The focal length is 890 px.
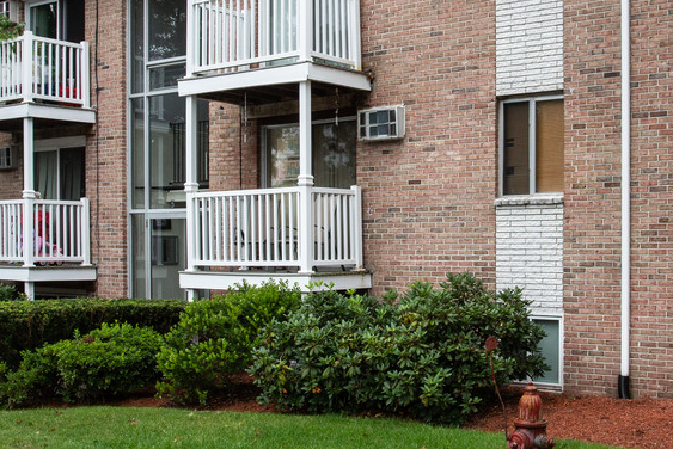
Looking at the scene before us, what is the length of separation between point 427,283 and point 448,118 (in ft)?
8.20

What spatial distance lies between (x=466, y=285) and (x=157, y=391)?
3.87 meters

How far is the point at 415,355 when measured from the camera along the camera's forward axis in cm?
898

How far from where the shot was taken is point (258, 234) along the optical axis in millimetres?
12030

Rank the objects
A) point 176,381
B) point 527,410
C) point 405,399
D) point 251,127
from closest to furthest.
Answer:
point 527,410, point 405,399, point 176,381, point 251,127

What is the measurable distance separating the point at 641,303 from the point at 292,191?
14.8ft

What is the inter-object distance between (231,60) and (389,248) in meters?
3.36

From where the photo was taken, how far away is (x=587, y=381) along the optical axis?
10.1 metres

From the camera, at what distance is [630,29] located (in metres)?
9.80

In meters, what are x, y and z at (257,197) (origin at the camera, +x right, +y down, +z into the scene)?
(-1.03, -0.37, 11.94)

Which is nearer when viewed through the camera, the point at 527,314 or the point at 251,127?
the point at 527,314

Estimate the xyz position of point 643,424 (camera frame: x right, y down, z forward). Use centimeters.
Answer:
(292, 190, 843)

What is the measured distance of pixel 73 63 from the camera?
16.2 m

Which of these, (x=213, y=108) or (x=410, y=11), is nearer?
(x=410, y=11)

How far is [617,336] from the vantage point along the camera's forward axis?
991cm

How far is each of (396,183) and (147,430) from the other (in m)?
4.67

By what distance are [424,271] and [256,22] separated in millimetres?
4390

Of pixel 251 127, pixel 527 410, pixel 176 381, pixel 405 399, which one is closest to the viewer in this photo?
pixel 527 410

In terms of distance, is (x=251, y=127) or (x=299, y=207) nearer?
(x=299, y=207)

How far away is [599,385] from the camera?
1005 cm

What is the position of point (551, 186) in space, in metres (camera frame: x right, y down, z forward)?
(2.61, -0.45, 10.62)

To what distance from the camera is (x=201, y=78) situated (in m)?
12.6

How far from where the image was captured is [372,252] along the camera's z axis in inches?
476
